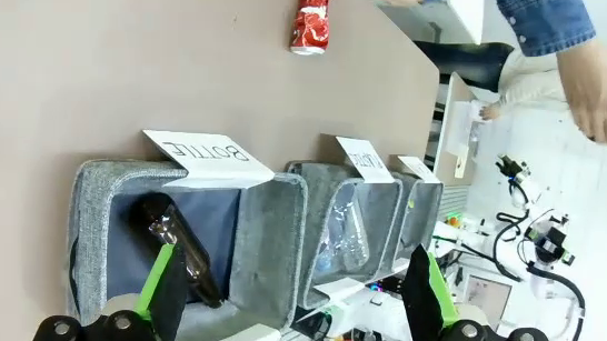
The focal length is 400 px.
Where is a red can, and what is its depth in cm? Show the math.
Pixel: (312, 9)
Edge pixels: (297, 8), (328, 13)
Size in pixels = √((328 - 297)² + (13 - 8)²) = 31 px
Physical size ≈ 4.6 cm
Depth = focal length × physical size / size in pixels = 400 × 4.6 / 31 = 59.4 cm
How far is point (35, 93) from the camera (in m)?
0.327
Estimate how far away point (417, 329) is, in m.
0.120
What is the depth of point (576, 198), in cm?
275.8
